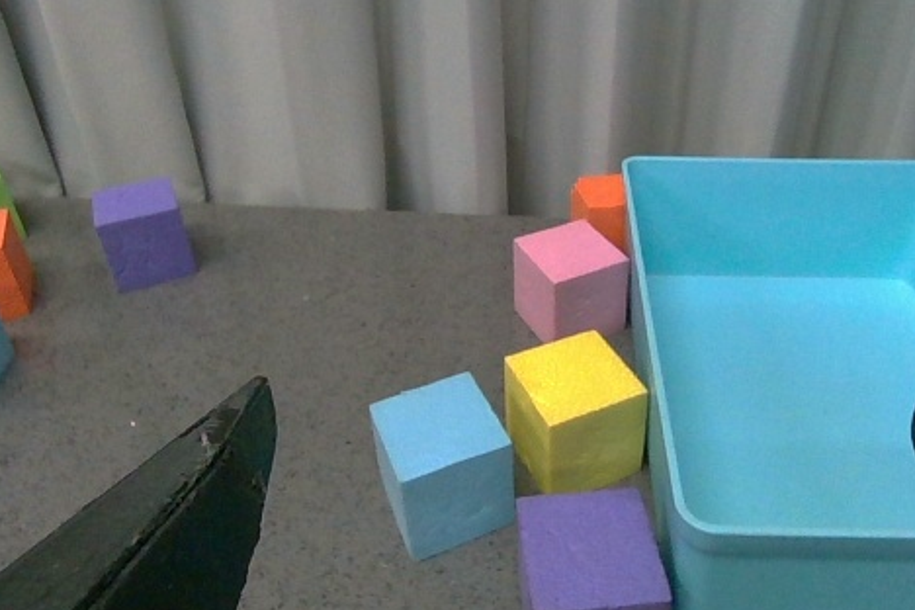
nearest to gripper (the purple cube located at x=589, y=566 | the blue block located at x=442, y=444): the purple cube
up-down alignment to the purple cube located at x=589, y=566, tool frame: down by 22.2 cm
